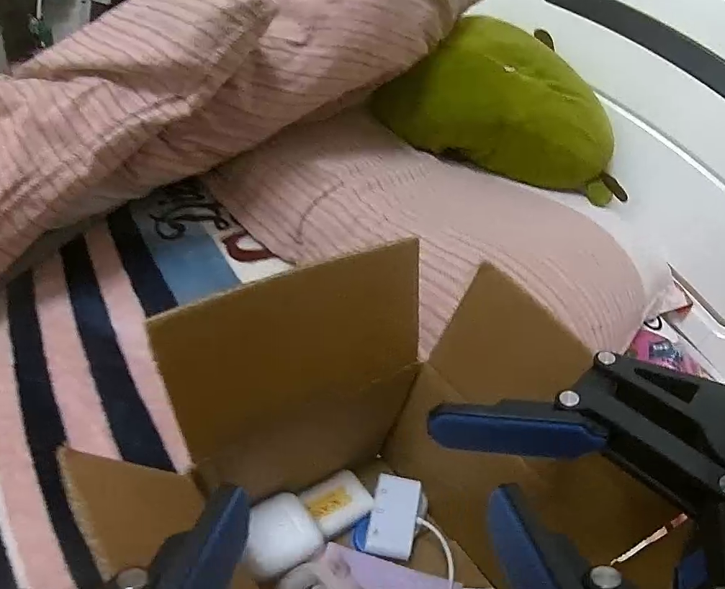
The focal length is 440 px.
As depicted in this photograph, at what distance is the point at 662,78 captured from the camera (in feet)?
1.536

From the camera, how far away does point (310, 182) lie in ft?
1.483

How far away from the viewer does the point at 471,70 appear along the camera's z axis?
486 millimetres

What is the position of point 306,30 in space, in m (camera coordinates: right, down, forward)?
(-0.058, -0.280, 0.402)

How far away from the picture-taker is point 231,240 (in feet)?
1.494

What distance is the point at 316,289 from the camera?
18.0 centimetres

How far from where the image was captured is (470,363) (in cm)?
21.3

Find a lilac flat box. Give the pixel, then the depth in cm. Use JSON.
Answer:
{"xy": [394, 585], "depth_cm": 20.2}

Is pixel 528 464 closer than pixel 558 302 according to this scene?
Yes

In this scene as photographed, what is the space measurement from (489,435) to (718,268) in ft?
1.823

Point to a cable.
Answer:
(394, 516)

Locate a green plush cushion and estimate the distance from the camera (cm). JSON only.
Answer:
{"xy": [498, 104], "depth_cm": 48.1}

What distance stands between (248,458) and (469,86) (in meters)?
0.483

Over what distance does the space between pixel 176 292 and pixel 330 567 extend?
0.280 m

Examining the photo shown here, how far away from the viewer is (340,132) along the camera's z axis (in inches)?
21.16

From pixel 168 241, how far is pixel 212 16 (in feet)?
0.777

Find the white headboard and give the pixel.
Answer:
(696, 32)

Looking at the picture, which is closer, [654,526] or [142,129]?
[654,526]

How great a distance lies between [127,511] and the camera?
106 millimetres

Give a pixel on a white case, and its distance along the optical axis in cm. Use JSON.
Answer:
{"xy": [276, 534], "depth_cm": 20.8}

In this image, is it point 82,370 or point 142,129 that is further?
point 142,129

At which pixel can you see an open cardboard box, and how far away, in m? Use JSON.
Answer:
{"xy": [293, 356], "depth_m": 0.183}

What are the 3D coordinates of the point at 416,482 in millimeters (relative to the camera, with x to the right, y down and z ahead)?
(34, 116, 256)
